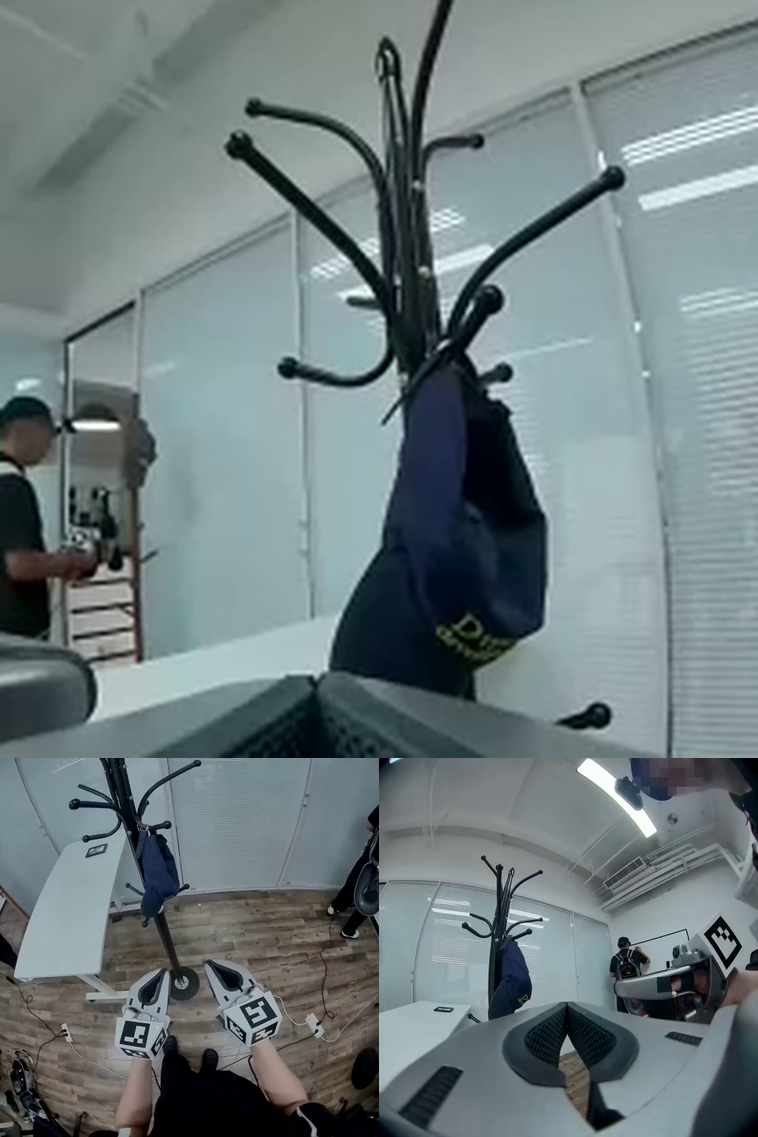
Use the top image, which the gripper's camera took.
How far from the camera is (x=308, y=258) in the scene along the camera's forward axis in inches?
81.44

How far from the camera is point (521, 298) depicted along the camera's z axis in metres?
1.559

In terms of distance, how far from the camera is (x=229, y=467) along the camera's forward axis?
7.085ft

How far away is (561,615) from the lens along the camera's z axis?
136.9 centimetres

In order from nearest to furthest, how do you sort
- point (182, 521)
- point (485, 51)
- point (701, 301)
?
point (701, 301) → point (485, 51) → point (182, 521)

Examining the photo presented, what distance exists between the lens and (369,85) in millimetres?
1988

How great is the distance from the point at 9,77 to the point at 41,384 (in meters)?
1.916

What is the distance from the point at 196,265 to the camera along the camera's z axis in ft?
8.123

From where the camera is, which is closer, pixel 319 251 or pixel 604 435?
pixel 604 435

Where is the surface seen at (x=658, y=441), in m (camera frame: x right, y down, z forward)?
(0.703, 0.150, 1.300)

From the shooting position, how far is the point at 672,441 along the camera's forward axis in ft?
4.200

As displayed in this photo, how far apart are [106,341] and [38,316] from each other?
0.749m

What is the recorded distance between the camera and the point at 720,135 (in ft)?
4.188

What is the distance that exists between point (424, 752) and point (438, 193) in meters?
1.830

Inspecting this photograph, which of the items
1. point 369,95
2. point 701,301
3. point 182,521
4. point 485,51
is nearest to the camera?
point 701,301

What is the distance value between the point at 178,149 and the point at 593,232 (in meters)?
2.247

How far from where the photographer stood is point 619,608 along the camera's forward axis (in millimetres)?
1288

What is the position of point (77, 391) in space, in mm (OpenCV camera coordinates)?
(-1960, 62, 3239)

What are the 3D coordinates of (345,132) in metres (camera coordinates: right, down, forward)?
(-0.034, -0.270, 0.571)

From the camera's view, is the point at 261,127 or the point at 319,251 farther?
the point at 261,127

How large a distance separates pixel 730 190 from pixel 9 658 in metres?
1.615

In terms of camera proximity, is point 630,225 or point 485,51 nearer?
point 630,225

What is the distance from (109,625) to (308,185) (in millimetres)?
2173
